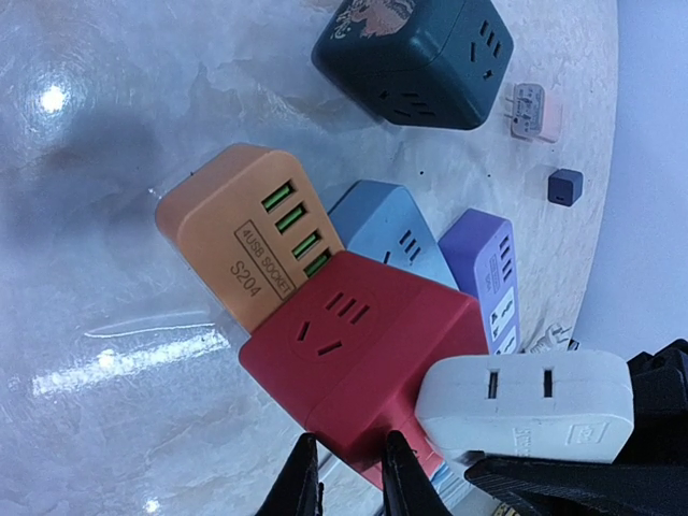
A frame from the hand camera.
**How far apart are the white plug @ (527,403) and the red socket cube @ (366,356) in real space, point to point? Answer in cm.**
4.6 cm.

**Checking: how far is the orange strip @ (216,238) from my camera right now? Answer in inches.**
4.3 in.

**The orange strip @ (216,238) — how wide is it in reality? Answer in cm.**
4.8 cm.

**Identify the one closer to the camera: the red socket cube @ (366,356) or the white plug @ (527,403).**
The white plug.

